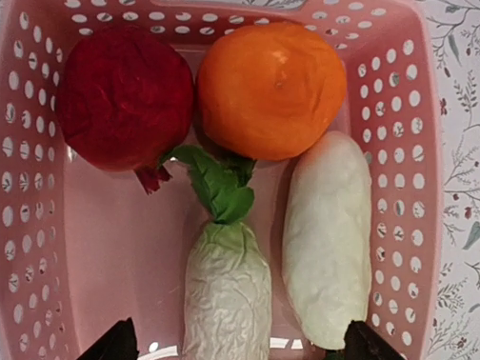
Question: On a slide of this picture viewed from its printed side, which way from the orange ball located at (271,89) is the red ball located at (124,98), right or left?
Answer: left

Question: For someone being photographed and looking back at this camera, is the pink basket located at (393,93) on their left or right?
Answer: left

